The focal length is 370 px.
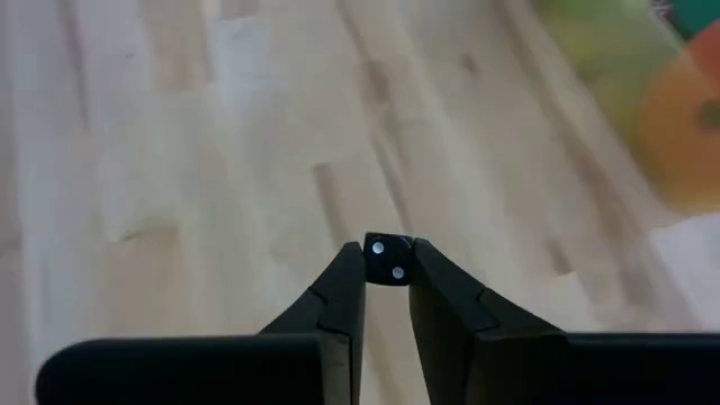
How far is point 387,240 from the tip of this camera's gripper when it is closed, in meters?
0.012

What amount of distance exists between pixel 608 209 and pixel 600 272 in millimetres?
41

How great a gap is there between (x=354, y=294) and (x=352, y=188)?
0.160 meters

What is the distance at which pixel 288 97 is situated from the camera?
9.77 inches

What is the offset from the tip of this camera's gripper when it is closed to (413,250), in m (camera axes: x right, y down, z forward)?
(0.004, -0.006, -0.010)

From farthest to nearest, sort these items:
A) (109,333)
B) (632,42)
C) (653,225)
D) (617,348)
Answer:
(632,42) > (653,225) > (109,333) > (617,348)

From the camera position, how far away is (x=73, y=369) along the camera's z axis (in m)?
0.036

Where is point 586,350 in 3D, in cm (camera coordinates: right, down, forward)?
(2.3, 1.5, 3.6)

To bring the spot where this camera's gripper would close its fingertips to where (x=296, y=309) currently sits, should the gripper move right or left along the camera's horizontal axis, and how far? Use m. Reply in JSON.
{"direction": "left", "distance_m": 0.022}

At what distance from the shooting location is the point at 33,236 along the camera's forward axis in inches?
8.51

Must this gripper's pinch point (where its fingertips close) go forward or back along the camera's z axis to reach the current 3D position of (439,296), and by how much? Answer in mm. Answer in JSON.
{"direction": "back", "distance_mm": 36}

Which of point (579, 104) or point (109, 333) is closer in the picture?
point (109, 333)

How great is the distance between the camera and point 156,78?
0.250 m

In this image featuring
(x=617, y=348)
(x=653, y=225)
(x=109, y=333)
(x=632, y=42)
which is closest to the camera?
(x=617, y=348)

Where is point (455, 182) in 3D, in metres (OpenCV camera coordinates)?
(0.061, -0.012, 0.233)

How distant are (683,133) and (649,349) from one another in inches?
9.08

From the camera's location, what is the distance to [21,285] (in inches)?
8.19

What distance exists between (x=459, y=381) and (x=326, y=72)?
0.229 metres

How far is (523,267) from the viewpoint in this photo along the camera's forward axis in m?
0.219

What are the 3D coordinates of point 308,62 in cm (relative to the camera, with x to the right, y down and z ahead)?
(-3.5, -9.7, 25.6)

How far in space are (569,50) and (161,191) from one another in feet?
0.957

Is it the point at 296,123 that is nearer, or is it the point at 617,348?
the point at 617,348

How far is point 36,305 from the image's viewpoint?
8.09 inches

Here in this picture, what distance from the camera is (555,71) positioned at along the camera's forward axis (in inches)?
10.21

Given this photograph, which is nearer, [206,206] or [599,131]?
[206,206]

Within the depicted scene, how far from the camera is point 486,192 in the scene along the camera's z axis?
0.762 feet

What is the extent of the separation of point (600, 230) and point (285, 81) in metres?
0.226
